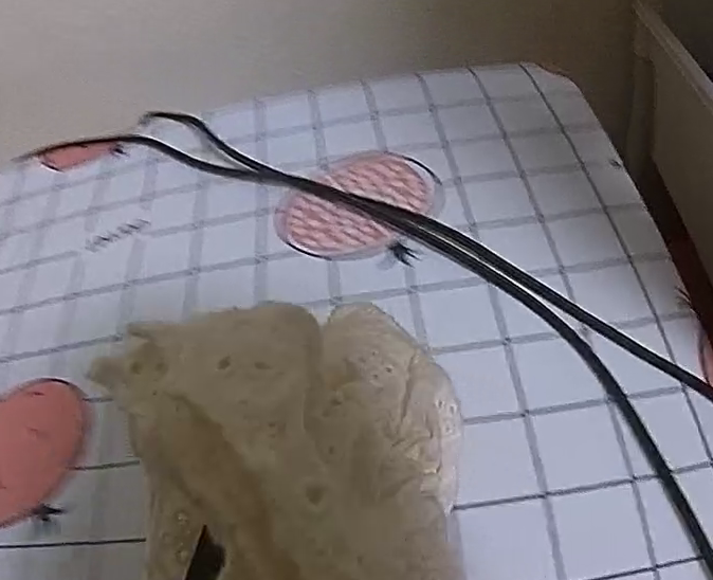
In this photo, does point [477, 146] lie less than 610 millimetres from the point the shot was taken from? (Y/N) Y.
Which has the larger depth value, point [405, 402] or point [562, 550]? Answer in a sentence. Point [562, 550] is deeper.
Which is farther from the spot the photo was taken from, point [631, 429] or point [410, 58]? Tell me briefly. Probably point [410, 58].
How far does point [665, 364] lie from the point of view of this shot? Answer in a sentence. That's 209 millimetres.
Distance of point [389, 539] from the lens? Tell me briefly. Depth: 88 millimetres.
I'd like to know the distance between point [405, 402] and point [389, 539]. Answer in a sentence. The distance is about 26 millimetres.
